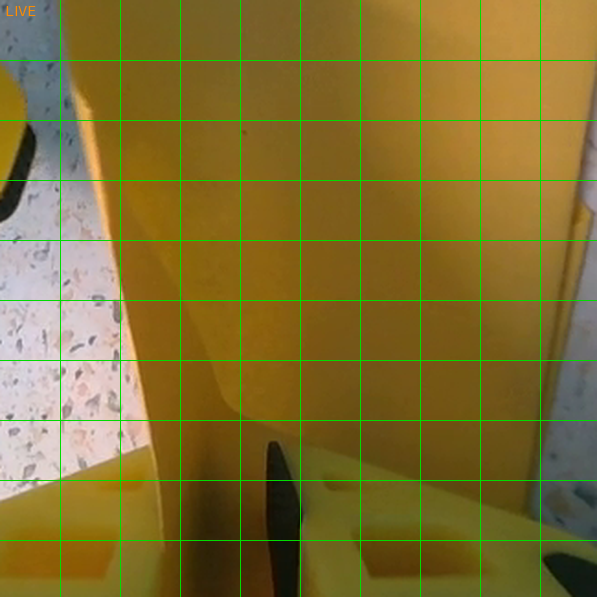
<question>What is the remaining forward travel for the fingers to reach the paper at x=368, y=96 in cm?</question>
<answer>4.2</answer>
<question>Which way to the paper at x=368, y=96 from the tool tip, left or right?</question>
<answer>right</answer>
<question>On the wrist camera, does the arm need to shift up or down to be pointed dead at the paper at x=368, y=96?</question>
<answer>up</answer>
